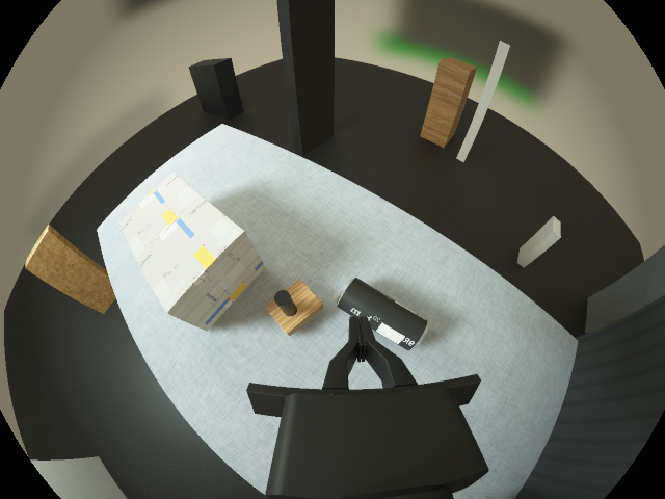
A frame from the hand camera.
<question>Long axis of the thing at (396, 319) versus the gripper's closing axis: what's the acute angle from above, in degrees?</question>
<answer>34</answer>
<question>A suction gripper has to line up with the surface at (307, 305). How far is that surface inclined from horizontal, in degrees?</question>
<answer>0</answer>
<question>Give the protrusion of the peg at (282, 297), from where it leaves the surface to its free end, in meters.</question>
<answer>0.058</answer>
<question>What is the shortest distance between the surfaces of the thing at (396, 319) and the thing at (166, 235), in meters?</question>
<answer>0.140</answer>
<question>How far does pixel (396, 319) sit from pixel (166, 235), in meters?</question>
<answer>0.362</answer>
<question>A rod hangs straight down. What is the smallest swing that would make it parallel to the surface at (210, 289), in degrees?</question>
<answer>0</answer>
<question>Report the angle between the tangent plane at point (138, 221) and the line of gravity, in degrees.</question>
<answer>90</answer>
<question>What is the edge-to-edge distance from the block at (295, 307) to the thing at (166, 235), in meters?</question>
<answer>0.059</answer>
